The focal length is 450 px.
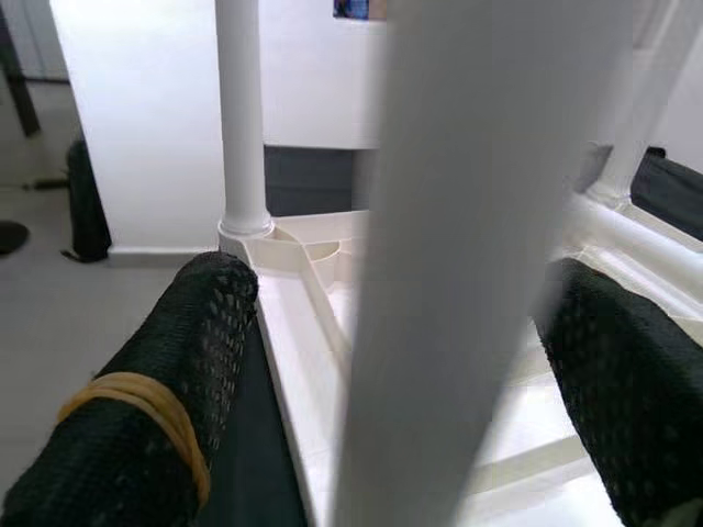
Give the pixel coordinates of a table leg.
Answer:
(461, 253)

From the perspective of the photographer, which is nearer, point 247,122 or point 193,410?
point 193,410

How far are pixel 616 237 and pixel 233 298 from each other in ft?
1.49

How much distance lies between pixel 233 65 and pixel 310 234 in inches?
6.25

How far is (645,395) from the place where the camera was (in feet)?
0.21

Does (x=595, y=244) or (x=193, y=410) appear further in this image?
(x=595, y=244)

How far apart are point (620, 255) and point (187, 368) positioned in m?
0.47

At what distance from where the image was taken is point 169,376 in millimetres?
60

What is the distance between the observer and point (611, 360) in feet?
0.23

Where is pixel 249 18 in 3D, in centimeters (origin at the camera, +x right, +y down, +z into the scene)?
(-7.4, -17.4, 33.0)

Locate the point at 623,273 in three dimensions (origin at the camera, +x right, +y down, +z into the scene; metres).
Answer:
(0.256, 0.020, 0.418)

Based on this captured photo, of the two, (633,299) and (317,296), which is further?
(317,296)

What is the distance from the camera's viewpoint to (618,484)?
0.222 ft

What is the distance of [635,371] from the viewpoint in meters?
0.07

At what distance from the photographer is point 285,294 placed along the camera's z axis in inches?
14.02

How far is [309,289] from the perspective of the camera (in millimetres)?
360

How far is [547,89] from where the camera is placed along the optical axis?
0.06 meters
